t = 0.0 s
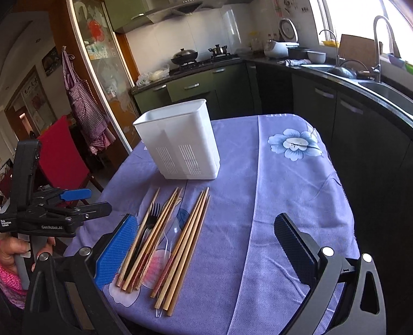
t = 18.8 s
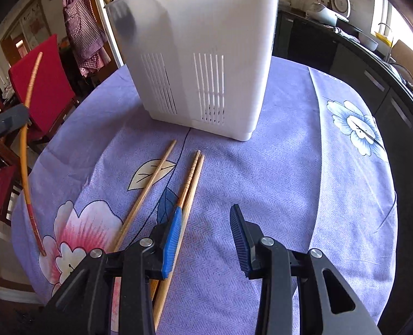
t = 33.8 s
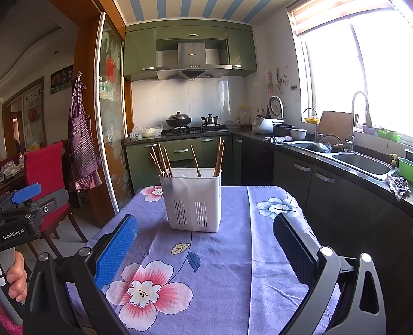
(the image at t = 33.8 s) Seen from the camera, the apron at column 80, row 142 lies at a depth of 108.2 centimetres.
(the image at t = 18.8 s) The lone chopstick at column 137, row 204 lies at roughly 14.4 centimetres from the camera.
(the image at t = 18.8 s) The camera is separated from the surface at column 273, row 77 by 25.3 centimetres.
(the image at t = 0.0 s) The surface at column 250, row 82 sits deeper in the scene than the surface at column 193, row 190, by 130.8 centimetres.
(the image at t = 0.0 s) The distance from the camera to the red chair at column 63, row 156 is 94.8 centimetres.
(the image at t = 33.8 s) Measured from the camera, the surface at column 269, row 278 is 25.8 centimetres away.
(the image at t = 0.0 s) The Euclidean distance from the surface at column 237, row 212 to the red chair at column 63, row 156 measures 134.9 centimetres.
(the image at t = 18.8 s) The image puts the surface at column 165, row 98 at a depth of 16.3 centimetres.
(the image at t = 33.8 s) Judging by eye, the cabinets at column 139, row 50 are 162.6 centimetres from the camera.
